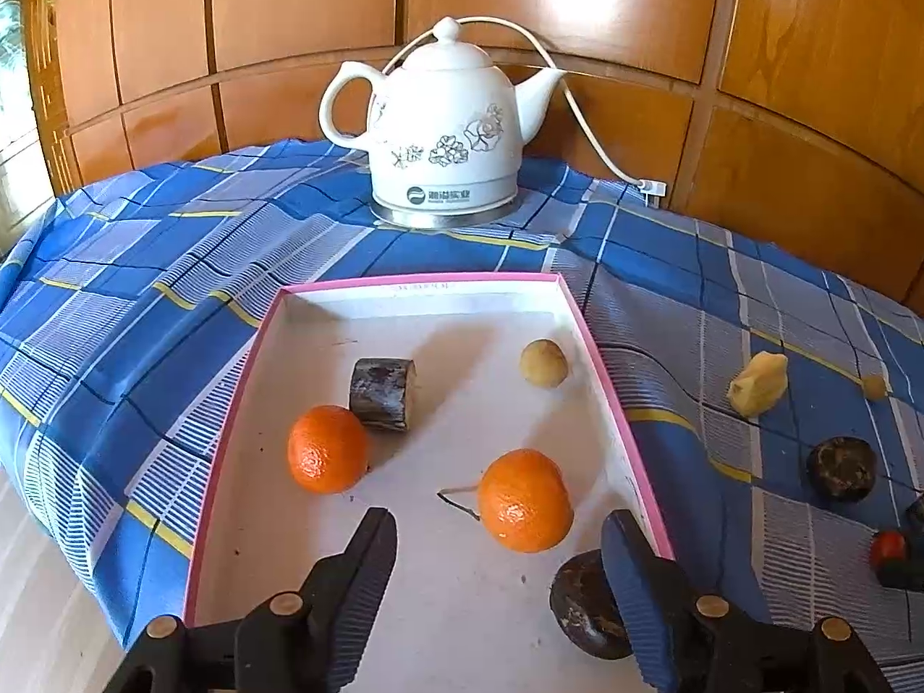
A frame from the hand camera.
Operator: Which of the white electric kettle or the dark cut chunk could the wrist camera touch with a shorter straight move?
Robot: the dark cut chunk
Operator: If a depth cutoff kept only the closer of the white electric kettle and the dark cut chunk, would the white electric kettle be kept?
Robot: no
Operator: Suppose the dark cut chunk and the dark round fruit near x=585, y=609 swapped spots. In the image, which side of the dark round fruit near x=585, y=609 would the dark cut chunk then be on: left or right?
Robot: right
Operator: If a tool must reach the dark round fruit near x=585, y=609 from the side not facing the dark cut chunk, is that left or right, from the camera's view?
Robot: right
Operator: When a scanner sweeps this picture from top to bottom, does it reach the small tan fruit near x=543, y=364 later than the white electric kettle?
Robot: yes
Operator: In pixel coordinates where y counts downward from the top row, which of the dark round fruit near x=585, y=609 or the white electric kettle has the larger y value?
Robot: the dark round fruit
